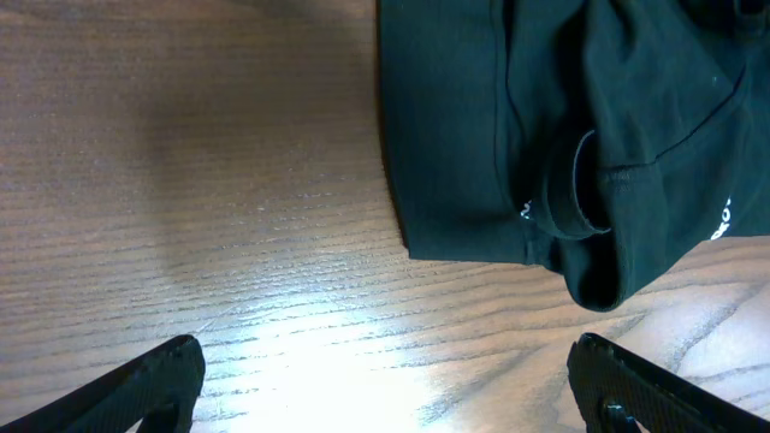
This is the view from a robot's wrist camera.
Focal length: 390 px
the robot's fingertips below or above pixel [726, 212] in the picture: Below.
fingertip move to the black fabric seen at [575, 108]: Right: 9.9cm; up: 3.4cm; forward: 13.8cm.
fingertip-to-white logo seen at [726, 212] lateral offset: Right: 19.8cm.
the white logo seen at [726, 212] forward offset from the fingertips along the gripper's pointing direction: 13.4cm.
